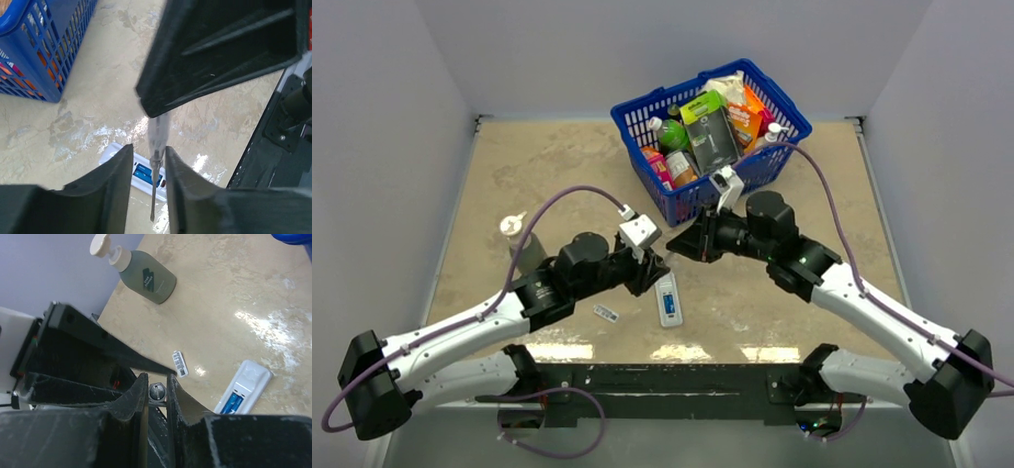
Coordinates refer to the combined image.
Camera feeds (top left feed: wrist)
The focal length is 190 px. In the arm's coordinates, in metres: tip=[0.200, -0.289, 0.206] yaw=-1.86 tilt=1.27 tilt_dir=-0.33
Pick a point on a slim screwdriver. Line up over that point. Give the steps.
Slim screwdriver: pixel (156, 139)
Spot straight below the gripper: (148, 150)
Offset right in the picture ≈ 0.002 m
Offset up in the picture ≈ -0.001 m
Picture right, in the arm's axes = (cos(yaw), sin(yaw)) = (cos(-1.86), sin(-1.86)) = (-0.285, -0.958)
Picture up, in the arm's axes = (-sin(yaw), cos(yaw)) = (0.958, -0.285)
Move = offset right × picture right + offset up × picture up = 0.002 × (-0.285, -0.958) + (-0.001) × (0.958, -0.285) = (-0.002, -0.002) m
Goal = tip + move = (0.200, -0.289) + (-0.002, -0.002) = (0.198, -0.291) m
Distance to move = √((-0.002)² + (-0.002)²) = 0.003 m
Lined up before the move (within 0.02 m)? 0.003 < 0.02, so yes
